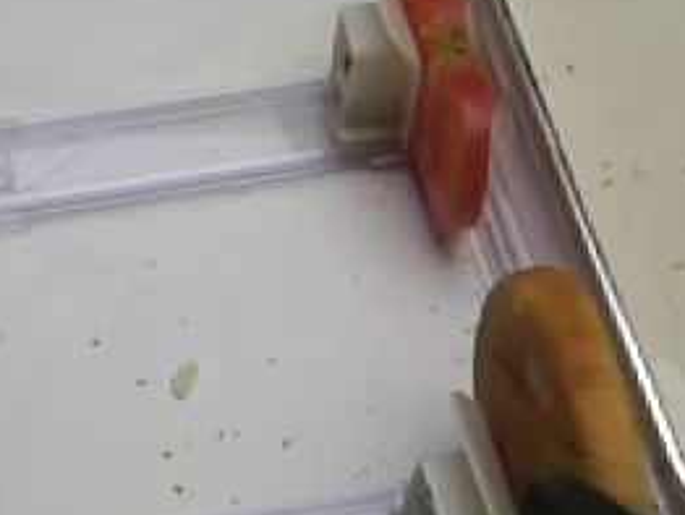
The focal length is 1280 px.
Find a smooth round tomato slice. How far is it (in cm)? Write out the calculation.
Location: (456, 100)
Edge pixels: (441, 239), (460, 62)
Size in the image = sqrt((460 - 441)^2 + (239 - 62)^2) = 178 px
Actual size: about 4.9 cm
Depth = focal length * actual size / size in the image = 1280 * 4.9 / 178 = 35.2 cm
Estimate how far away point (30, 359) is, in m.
0.367
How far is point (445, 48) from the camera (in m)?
0.350
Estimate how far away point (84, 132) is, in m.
0.407
